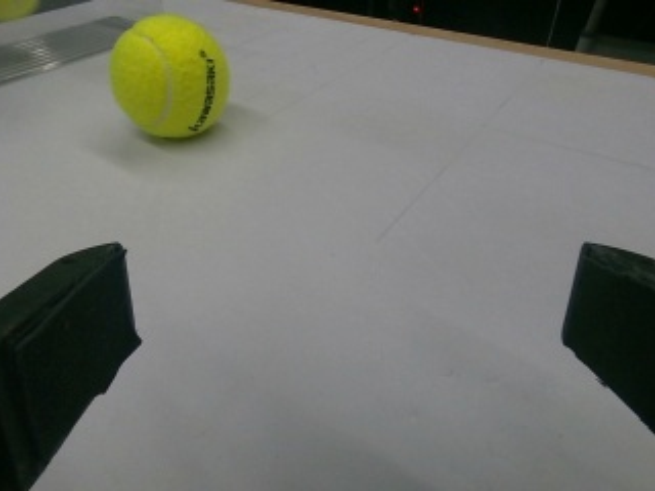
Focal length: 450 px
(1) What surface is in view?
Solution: It is a flat white surface with a few faint lines on it.
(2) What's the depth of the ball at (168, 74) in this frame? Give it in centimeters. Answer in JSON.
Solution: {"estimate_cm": 22.4}
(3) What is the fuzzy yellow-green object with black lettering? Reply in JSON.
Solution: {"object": "tennis ball"}
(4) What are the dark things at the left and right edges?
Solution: the gripper's fingers
